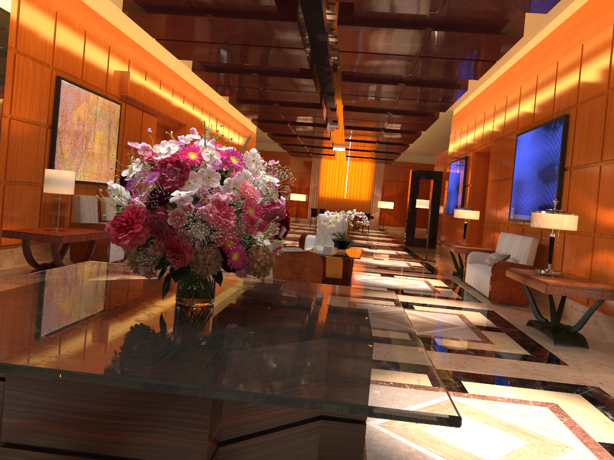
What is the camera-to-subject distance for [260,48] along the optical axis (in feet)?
24.9

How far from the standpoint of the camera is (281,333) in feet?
5.33

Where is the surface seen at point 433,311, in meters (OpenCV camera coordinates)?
(1.49, 1.21, 6.25)

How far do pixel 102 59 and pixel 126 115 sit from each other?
129 centimetres

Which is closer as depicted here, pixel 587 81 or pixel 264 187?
pixel 264 187

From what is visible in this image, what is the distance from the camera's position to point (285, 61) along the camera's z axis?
26.9ft

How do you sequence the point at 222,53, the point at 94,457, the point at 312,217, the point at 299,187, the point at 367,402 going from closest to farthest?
the point at 367,402
the point at 94,457
the point at 222,53
the point at 312,217
the point at 299,187

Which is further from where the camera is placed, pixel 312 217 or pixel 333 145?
pixel 312 217

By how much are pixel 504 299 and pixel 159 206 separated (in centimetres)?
633

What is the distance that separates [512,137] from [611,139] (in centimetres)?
362

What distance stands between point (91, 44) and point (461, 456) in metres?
7.90

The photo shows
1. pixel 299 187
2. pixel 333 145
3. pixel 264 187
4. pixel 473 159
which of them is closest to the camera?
pixel 264 187

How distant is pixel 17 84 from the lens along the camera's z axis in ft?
21.4

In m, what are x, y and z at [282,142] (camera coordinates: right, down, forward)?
(-0.94, -2.49, 20.03)

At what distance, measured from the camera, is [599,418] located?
10.6ft

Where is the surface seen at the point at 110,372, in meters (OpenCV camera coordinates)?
(-0.43, 0.36, 1.16)

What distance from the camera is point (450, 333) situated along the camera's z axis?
5168mm

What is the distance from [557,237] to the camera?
6932mm

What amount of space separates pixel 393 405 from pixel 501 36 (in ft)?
19.7

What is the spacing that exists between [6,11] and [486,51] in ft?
19.1

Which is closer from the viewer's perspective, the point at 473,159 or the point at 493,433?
the point at 493,433

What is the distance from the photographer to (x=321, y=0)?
311 inches

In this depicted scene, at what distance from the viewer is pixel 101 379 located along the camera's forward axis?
1.14m
